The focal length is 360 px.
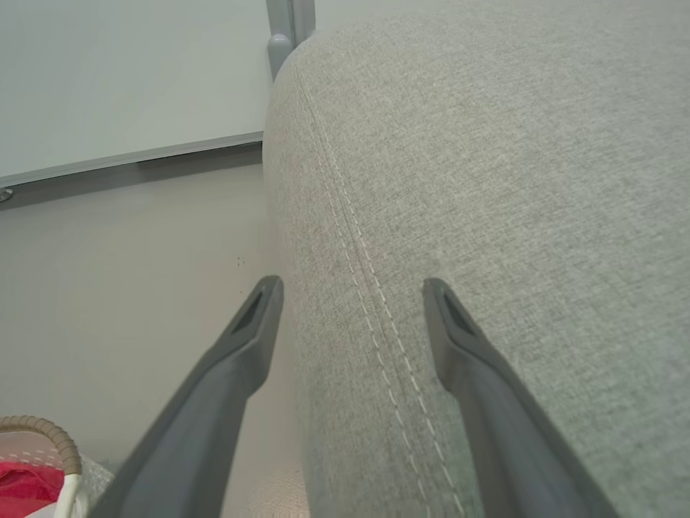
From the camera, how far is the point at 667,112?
0.142 m

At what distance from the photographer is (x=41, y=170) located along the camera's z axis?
610 mm

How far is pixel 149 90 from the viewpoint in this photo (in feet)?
1.858

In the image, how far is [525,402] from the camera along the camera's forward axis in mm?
67

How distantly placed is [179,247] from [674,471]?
62.1 cm

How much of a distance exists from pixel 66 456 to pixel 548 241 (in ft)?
1.102

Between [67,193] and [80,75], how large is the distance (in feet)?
0.861

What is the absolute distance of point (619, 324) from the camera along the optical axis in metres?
0.096

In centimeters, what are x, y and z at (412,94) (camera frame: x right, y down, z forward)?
(3.5, -8.6, 18.4)

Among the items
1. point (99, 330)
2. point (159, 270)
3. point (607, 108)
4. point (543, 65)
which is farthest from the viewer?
point (159, 270)

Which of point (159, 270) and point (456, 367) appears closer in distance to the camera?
point (456, 367)

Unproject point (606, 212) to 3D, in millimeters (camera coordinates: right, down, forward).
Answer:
(86, -15, 116)

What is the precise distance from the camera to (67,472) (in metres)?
0.239

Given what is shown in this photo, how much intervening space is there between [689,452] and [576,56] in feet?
0.608

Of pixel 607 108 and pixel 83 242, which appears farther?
pixel 83 242

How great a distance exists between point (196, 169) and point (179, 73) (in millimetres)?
199

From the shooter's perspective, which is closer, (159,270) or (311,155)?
(311,155)

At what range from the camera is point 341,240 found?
15.4 cm

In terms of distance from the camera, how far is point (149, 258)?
57.2 centimetres

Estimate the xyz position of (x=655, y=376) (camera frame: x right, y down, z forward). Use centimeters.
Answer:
(7.7, 2.9, 8.7)

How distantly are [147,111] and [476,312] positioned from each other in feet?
2.189

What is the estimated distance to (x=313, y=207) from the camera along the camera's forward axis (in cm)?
17.9

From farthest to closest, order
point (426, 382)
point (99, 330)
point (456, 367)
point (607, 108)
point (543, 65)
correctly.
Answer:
point (99, 330) → point (543, 65) → point (607, 108) → point (426, 382) → point (456, 367)
